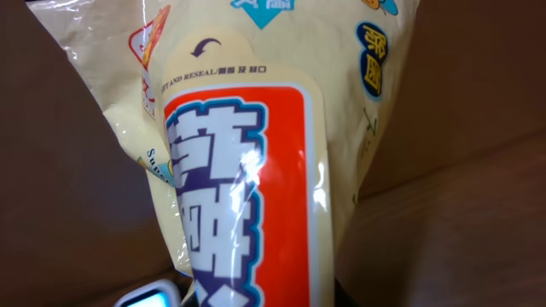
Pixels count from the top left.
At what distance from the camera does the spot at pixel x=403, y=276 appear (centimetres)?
30.5 centimetres
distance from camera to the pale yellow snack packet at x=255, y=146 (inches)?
2.2 inches
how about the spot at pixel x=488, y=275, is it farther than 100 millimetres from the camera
yes
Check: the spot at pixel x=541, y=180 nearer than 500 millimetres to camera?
yes
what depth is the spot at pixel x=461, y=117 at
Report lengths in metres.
0.299 metres
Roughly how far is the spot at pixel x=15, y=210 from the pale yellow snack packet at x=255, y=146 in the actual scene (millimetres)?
339 millimetres
